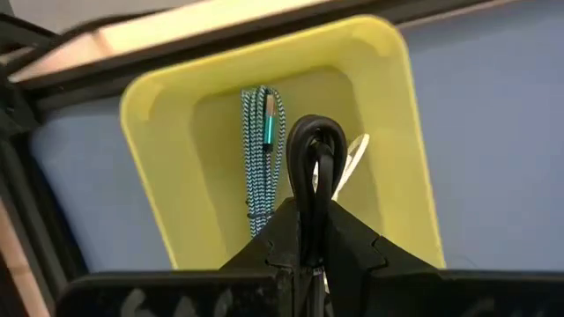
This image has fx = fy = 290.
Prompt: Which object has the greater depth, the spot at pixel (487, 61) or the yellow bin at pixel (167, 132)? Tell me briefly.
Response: The spot at pixel (487, 61).

